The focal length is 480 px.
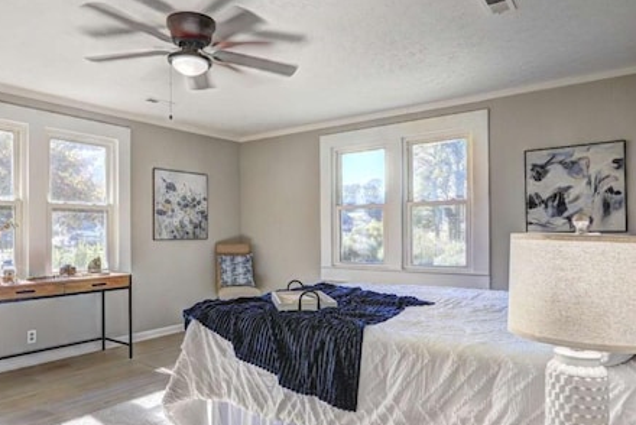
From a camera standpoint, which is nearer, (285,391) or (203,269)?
(285,391)

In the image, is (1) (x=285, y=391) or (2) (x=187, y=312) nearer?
(1) (x=285, y=391)

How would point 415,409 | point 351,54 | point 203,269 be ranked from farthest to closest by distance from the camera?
point 203,269 → point 351,54 → point 415,409

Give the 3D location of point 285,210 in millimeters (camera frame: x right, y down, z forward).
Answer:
(-421, -26, 6111)

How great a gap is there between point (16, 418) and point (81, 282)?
133 cm

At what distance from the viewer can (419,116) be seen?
16.7 feet

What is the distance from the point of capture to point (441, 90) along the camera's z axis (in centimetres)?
453

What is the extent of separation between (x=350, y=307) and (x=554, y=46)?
2412 millimetres

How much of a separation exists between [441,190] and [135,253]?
3344mm

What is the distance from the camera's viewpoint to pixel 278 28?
9.91 ft

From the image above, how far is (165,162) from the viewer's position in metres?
5.58

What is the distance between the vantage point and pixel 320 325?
2196mm

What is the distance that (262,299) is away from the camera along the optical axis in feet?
9.14

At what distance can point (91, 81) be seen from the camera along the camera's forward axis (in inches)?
159

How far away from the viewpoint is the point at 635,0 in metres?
2.85

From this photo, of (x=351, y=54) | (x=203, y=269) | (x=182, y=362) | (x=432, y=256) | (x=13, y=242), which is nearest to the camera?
(x=182, y=362)

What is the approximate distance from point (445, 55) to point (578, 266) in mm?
2832

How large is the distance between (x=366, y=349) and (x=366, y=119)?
3791 millimetres

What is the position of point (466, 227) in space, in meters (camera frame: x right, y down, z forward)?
(1.44, 0.15, 4.83)

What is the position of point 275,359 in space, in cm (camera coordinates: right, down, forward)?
(-20, 67, 220)

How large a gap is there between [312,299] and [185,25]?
1.68 m

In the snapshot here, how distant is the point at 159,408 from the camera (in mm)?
3287
